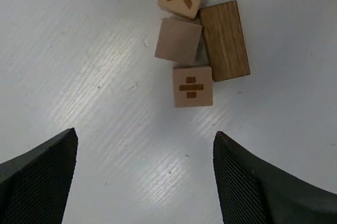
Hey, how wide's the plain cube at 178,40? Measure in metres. Close to 0.031 metres.
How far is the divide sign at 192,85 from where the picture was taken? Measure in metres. 0.241 metres or so.
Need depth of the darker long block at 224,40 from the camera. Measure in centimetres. 24.7 centimetres from the camera.
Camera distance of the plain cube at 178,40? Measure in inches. The depth is 9.3 inches.
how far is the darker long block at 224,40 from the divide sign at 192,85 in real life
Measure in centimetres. About 4.5 centimetres apart.
